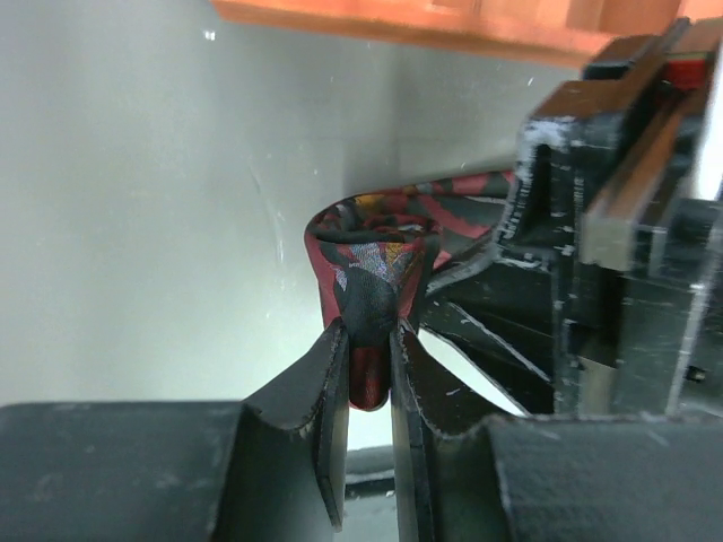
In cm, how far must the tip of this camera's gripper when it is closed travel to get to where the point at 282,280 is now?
8.7

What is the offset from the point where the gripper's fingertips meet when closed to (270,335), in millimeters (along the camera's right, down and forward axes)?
(-52, 15, 84)

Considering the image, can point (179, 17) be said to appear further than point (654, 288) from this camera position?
Yes

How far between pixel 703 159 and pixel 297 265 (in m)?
0.176

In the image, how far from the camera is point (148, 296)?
21.3 cm

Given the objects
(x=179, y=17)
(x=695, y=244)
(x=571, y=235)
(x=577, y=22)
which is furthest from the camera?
(x=577, y=22)

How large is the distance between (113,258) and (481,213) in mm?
176

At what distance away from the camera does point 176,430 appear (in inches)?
1.31

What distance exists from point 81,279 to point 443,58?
0.643 feet

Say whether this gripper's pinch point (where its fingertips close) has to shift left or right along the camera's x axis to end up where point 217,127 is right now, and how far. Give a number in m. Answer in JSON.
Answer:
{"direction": "left", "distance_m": 0.067}

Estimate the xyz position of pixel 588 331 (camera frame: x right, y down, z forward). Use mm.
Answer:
(50, 14, 99)

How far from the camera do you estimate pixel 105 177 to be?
0.191 meters

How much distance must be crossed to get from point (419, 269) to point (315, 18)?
0.098 metres

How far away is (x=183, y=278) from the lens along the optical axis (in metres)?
0.213

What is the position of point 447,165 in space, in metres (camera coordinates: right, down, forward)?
(0.040, -0.053, 0.219)

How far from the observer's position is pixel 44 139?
0.181 m

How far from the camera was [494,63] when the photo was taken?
0.676 feet

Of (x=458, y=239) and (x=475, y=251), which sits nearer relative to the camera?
(x=475, y=251)

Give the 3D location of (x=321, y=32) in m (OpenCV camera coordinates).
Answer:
(-0.019, -0.101, 0.184)

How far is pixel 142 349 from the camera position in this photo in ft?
0.729

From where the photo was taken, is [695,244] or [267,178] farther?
[267,178]

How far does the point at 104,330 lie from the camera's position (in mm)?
215

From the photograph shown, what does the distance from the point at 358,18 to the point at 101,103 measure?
0.113 meters

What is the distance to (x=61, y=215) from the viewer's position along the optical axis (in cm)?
19.2

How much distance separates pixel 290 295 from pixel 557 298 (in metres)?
0.152

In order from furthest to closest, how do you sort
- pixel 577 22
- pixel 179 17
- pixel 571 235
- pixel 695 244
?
pixel 577 22, pixel 179 17, pixel 571 235, pixel 695 244

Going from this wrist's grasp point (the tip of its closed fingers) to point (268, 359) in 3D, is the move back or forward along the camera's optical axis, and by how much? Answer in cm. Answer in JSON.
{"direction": "forward", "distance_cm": 8.9}
